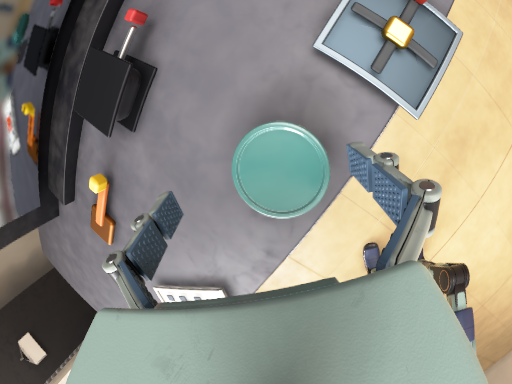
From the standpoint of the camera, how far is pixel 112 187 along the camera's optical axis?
1.031ft

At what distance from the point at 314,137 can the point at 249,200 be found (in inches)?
3.39

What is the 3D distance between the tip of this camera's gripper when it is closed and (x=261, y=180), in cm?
4.3

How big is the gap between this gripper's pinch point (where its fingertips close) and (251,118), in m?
0.089

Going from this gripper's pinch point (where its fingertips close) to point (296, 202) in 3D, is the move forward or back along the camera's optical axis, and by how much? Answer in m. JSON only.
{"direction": "forward", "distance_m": 0.042}

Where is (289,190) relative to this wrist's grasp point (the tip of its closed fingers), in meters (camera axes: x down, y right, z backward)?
(0.007, 0.029, -0.039)

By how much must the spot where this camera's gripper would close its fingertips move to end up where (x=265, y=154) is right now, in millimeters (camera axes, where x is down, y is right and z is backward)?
(-26, 6, -34)

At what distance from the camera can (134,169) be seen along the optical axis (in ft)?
0.949

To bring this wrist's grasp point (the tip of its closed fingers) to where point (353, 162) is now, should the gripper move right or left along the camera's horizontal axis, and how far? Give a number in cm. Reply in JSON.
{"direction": "right", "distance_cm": 6.6}

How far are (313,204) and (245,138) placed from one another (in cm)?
8.7

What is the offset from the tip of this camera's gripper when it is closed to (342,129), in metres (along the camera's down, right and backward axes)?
(-0.054, 0.083, -0.038)

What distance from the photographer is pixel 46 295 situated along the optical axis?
63.9cm

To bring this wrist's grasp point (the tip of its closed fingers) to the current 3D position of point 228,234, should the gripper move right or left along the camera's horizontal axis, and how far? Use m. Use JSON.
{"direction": "left", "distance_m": 0.037}

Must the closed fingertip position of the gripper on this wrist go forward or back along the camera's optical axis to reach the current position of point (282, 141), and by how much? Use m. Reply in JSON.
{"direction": "forward", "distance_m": 0.026}

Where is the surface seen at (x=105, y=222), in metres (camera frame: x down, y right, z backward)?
(0.052, -0.258, -0.328)

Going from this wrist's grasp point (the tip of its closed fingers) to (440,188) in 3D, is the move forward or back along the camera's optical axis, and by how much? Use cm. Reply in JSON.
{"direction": "back", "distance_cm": 9.1}

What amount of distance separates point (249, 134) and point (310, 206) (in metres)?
0.087

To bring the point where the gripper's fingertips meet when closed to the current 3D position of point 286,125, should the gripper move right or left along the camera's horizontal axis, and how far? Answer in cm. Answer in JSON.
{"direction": "right", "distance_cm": 2.4}

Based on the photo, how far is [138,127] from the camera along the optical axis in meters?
0.265

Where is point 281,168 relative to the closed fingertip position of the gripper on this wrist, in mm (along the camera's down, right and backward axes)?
(-13, 21, -34)
